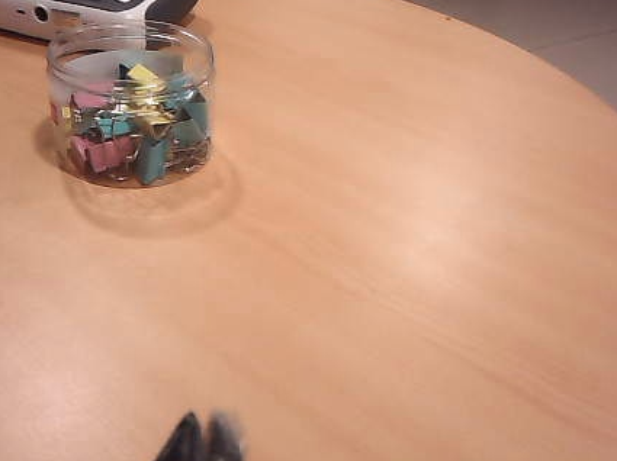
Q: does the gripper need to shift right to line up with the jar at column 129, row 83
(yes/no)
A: no
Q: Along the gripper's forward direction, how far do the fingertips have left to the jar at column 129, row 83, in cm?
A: 27.3 cm
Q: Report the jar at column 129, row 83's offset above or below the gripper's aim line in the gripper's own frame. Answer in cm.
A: 6.7 cm down
